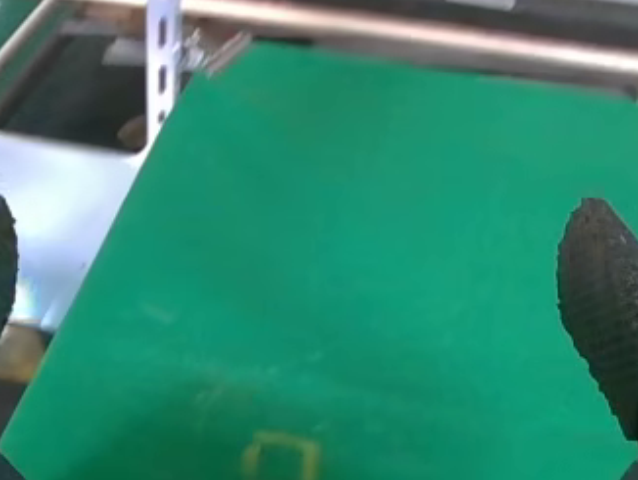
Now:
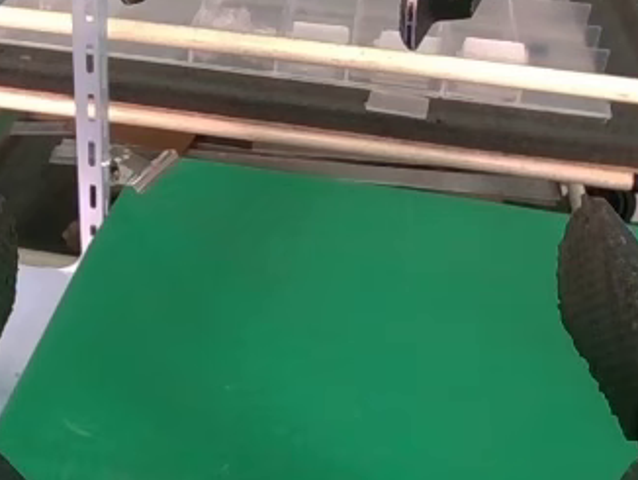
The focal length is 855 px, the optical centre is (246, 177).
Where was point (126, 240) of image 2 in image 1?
[197, 126]
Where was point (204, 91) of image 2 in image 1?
out of view
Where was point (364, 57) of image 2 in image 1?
out of view
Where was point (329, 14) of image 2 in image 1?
out of view
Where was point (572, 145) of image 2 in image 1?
out of view
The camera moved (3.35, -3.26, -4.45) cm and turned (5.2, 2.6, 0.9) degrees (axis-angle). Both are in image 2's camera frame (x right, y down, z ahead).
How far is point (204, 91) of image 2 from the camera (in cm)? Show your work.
Same point in image 1: out of view, so can't triangulate
Depth ≈ 95.3 cm
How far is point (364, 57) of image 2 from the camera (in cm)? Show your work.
Same point in image 1: out of view, so can't triangulate
Depth ≈ 92.9 cm
